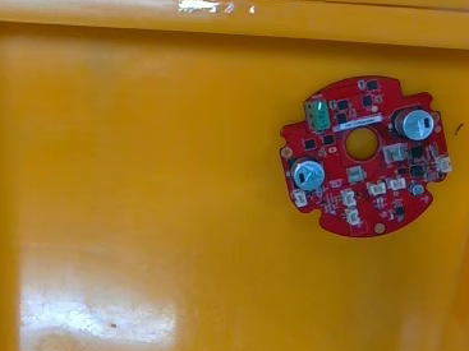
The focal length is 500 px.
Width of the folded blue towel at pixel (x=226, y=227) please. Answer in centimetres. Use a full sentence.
There isn't a folded blue towel in this view.

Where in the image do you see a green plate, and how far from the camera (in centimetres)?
I can't spot any green plate.

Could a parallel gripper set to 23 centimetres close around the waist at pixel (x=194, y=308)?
I can't tell, because I don't see any waist.

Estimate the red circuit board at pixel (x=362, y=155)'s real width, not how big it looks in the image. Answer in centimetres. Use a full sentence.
Edge to edge, the red circuit board at pixel (x=362, y=155) spans 9.1 centimetres.

